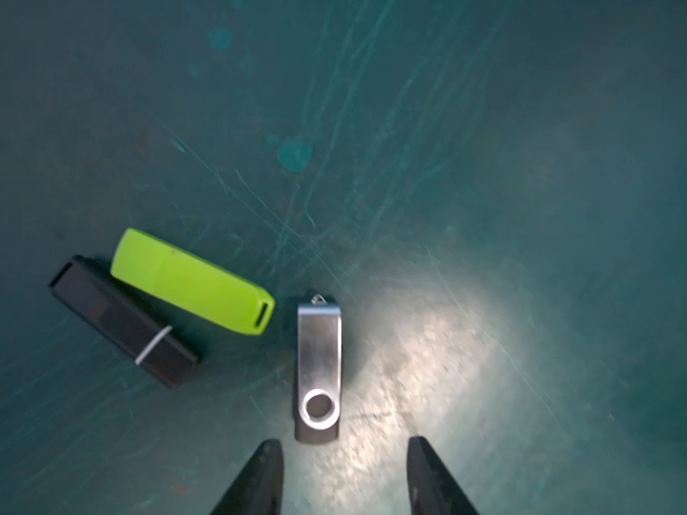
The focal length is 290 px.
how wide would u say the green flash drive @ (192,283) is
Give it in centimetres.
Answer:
About 1.9 centimetres across.
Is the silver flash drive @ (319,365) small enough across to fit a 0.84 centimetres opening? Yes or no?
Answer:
no
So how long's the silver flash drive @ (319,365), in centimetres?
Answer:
I'd say 5.8 centimetres.
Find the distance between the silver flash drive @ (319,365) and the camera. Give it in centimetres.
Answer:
11.6 centimetres, roughly.
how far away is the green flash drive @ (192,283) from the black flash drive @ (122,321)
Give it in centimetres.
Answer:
Looks like 2.9 centimetres.
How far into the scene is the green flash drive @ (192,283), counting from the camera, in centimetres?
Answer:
Looks like 10.7 centimetres.
